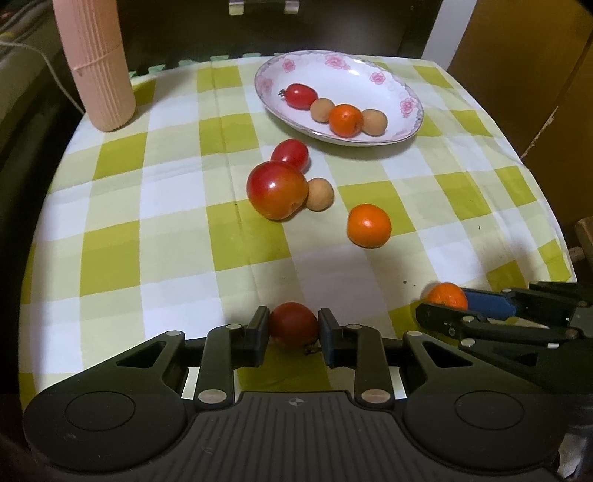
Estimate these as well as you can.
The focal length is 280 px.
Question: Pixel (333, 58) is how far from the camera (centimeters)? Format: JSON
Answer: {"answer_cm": 29.2}

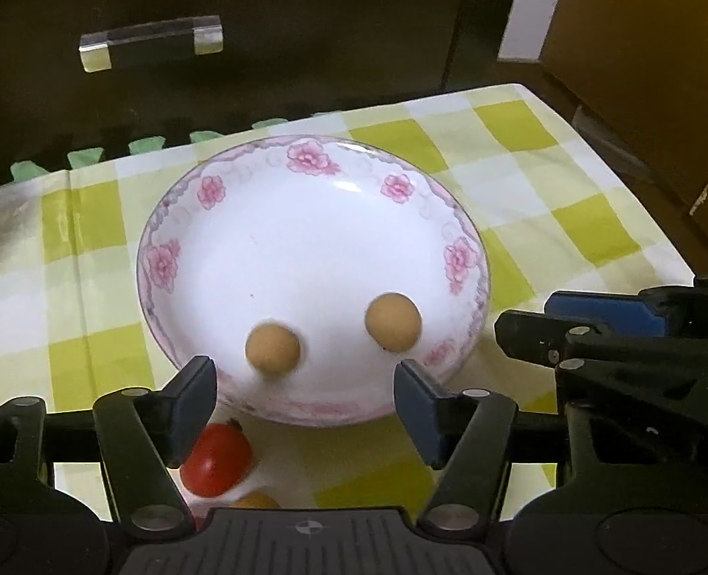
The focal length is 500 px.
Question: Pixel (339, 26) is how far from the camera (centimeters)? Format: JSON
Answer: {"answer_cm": 31.4}

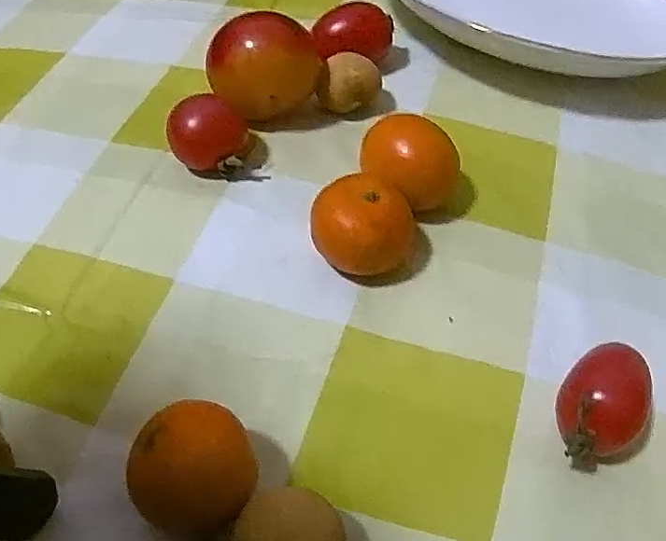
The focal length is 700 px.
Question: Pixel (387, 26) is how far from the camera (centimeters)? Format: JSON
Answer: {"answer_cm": 28.5}

